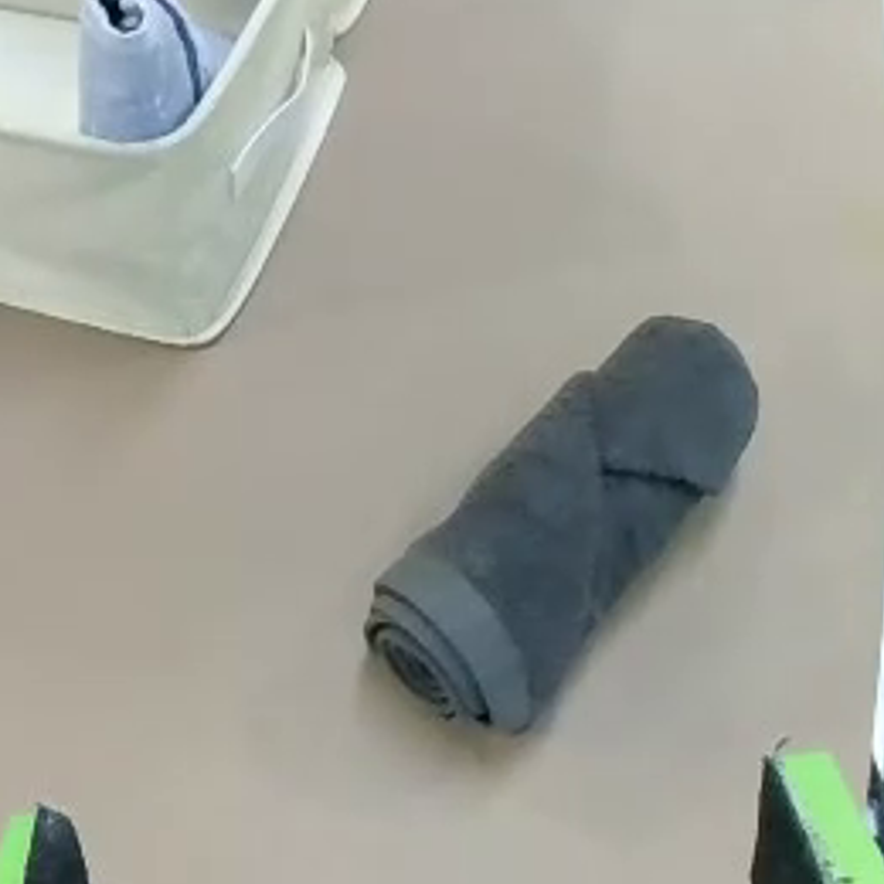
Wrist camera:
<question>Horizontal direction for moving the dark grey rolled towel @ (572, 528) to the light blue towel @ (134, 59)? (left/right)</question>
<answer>left</answer>
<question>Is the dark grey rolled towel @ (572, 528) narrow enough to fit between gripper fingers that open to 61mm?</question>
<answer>nope</answer>
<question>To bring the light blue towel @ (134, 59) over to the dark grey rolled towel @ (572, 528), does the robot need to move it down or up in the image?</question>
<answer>down</answer>
